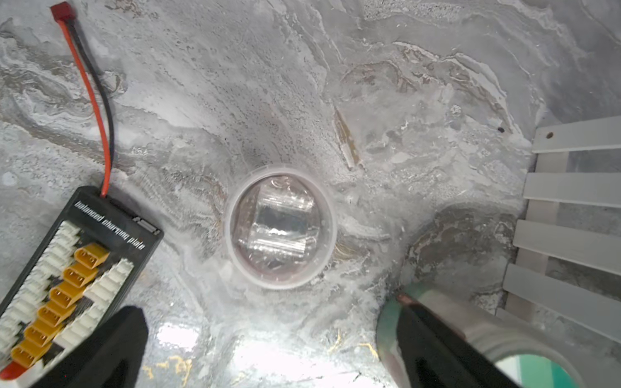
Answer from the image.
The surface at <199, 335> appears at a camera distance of 21.8 centimeters.
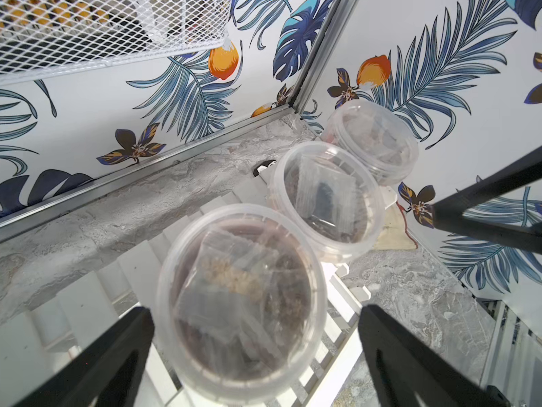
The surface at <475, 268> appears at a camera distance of 63.0 centimeters.
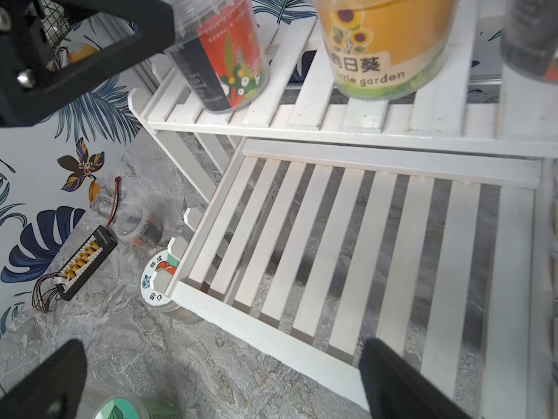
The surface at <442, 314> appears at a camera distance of 24.1 centimeters.
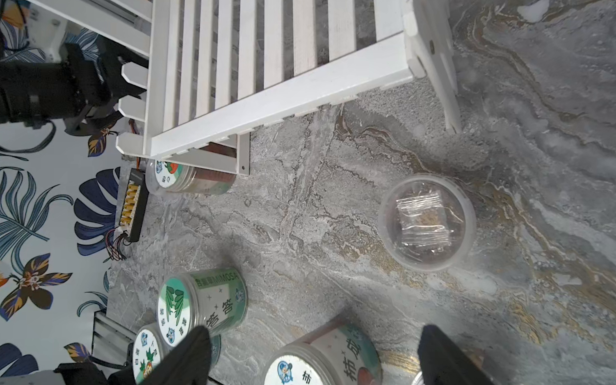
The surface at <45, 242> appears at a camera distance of 63.3 centimeters.
